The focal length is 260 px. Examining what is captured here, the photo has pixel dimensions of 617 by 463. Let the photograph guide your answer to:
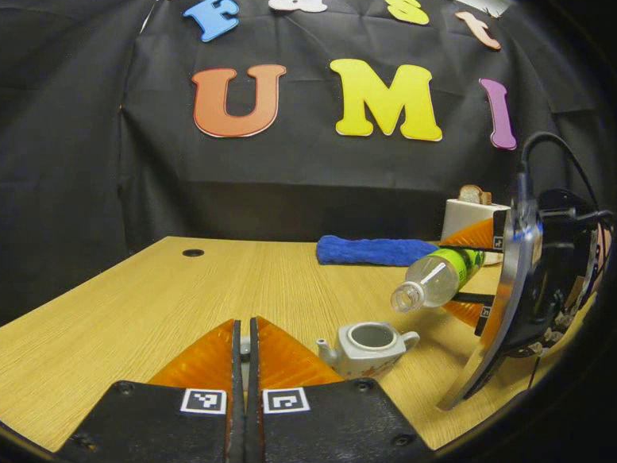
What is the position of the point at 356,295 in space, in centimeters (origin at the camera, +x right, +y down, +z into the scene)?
(8.4, 11.9, 40.4)

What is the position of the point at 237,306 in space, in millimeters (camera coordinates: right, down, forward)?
(-97, 123, 338)

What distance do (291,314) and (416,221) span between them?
547 mm

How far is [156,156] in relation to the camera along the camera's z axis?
65.9cm

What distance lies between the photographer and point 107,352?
17.2cm

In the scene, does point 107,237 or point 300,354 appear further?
point 107,237

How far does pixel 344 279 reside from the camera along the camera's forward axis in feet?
1.55

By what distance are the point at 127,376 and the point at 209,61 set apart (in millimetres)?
960

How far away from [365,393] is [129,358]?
9.20 inches

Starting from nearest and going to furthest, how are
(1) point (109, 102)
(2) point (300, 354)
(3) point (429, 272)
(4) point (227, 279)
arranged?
1. (2) point (300, 354)
2. (3) point (429, 272)
3. (4) point (227, 279)
4. (1) point (109, 102)

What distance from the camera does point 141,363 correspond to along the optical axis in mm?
175

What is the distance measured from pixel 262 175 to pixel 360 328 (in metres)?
0.58

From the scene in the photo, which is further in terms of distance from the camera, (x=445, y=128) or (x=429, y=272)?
(x=445, y=128)

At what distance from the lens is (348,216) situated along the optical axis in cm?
71.8

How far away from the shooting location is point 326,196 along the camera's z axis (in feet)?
2.30

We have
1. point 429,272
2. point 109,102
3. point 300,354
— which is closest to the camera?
point 300,354

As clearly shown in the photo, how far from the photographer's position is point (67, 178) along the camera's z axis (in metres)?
0.45

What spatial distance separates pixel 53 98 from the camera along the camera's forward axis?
1.075 ft

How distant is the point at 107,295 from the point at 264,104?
0.70 metres

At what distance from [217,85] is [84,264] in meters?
0.78

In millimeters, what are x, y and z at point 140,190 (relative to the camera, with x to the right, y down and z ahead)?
(-538, -152, 683)

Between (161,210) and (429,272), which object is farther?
(161,210)

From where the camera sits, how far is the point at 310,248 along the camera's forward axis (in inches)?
26.78
